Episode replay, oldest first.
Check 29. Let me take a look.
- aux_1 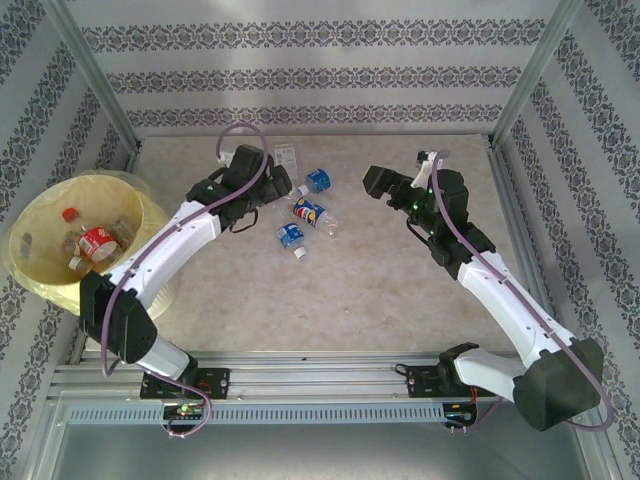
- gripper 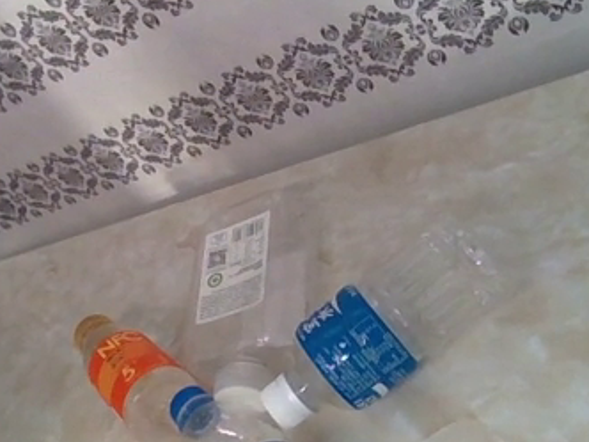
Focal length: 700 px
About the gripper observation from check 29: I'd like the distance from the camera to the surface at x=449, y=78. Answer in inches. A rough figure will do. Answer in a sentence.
The camera sees the surface at x=449, y=78 at a depth of 22 inches.

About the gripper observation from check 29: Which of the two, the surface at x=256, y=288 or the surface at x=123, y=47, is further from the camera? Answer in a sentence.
Between the surface at x=256, y=288 and the surface at x=123, y=47, the greater distance from the camera belongs to the surface at x=123, y=47.

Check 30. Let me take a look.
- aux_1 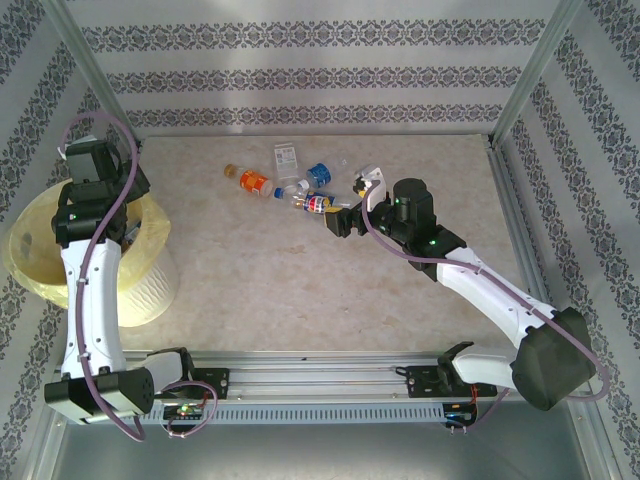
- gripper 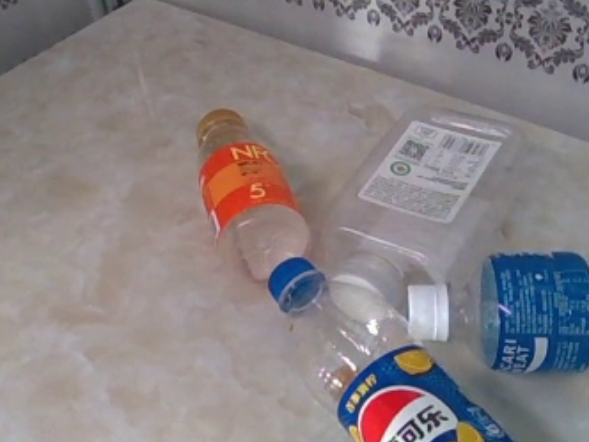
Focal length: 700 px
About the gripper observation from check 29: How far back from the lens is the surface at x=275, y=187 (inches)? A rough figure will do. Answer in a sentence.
From where the picture was taken, the surface at x=275, y=187 is about 25 inches away.

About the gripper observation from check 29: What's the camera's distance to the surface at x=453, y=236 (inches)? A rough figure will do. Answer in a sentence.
The depth of the surface at x=453, y=236 is 19 inches.

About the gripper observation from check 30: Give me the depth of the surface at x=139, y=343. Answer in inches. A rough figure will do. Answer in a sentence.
In camera coordinates, the surface at x=139, y=343 has a depth of 17 inches.

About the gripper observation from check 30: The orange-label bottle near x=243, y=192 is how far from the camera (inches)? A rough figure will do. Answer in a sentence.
The estimated depth of the orange-label bottle near x=243, y=192 from the camera is 17 inches.

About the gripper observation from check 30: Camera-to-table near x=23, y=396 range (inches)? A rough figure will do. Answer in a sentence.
The table near x=23, y=396 sits 16 inches from the camera.

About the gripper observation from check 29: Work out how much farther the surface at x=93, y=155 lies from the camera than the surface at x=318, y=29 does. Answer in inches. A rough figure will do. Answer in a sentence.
Measured from the camera, the surface at x=93, y=155 sits behind the surface at x=318, y=29 by 6 inches.

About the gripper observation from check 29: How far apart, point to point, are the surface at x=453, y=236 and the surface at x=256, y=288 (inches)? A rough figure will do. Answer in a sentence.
From the surface at x=453, y=236 to the surface at x=256, y=288 it is 5 inches.

